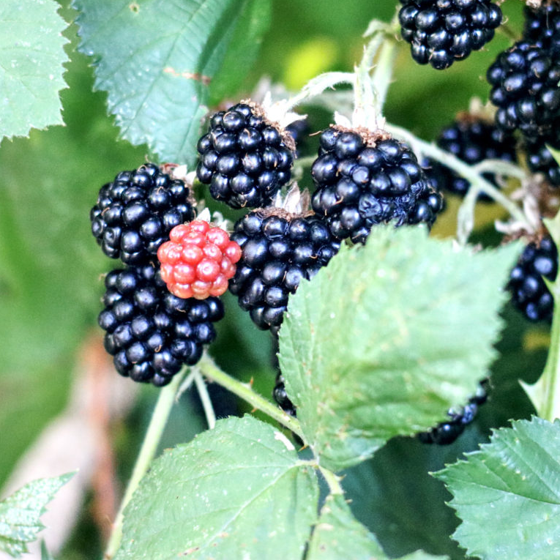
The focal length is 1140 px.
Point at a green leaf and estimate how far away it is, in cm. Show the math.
Location: (390, 340)
Edges: (302, 428), (511, 246)
Apparent span = √((511 - 302)² + (428 - 246)²) = 277 px
True span ≈ 4.1 cm
Depth = focal length × true span / apparent span = 1140 × 4.1 / 277 = 16.9 cm
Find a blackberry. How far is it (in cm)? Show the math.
Location: (369, 184)
Edges: (313, 162), (441, 209)
Apparent span = √((441 - 313)² + (209 - 162)²) = 136 px
True span ≈ 2.3 cm
Depth = focal length × true span / apparent span = 1140 × 2.3 / 136 = 19.3 cm
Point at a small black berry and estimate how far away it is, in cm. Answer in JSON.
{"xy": [446, 12], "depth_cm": 20.8}
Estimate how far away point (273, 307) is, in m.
0.197
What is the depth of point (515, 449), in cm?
19.8
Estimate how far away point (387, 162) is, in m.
0.197
